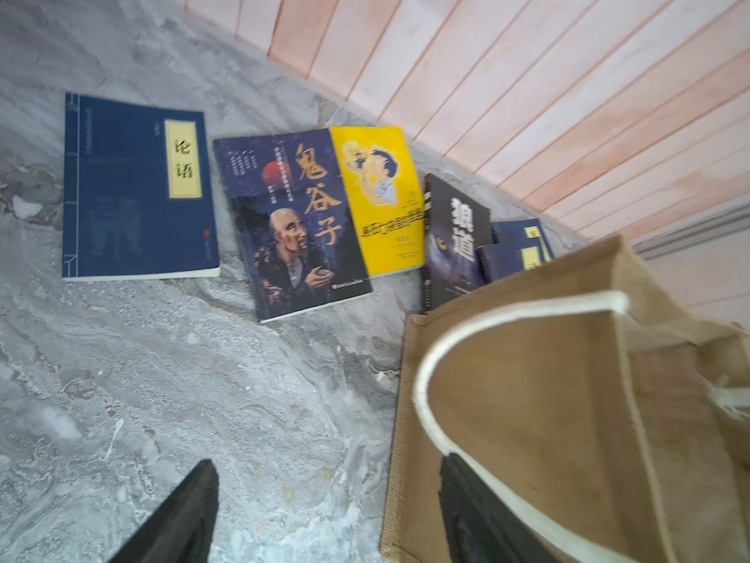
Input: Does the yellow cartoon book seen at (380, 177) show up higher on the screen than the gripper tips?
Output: Yes.
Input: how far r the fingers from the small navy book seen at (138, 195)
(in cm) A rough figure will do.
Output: 32
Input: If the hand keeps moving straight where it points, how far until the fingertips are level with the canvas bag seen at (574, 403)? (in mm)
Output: 99
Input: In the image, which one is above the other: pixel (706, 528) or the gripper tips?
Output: The gripper tips.
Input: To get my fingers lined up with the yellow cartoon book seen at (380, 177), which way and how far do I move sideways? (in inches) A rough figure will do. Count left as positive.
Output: -3
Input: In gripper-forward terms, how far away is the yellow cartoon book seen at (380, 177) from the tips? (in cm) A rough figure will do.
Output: 41
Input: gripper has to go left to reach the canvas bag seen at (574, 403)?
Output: No.
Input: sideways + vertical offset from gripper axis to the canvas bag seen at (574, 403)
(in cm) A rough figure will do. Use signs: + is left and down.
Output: (-17, 8)
